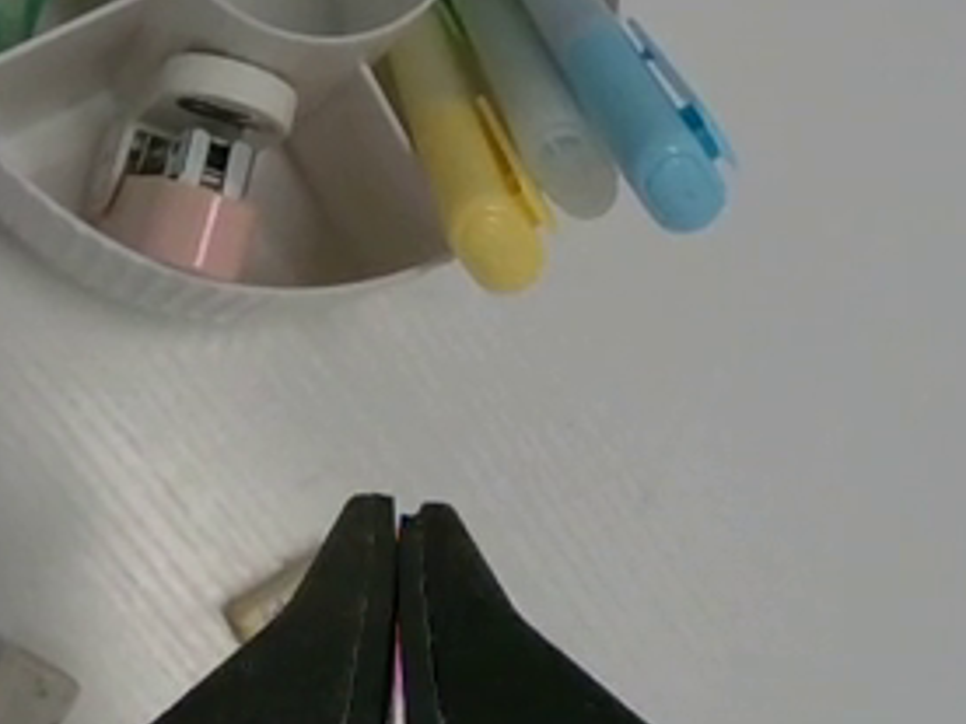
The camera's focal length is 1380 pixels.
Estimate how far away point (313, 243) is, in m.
0.308
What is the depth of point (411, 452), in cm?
36.9
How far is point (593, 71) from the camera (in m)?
0.257
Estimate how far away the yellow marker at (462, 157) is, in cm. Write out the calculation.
Actual span ≈ 1.7 cm
Edge pixels: (427, 175), (505, 136)
Span in pixels = √((505 − 427)² + (175 − 136)²) = 87 px
Distance = focal length × actual span / span in pixels = 1380 × 1.7 / 87 = 27.0 cm
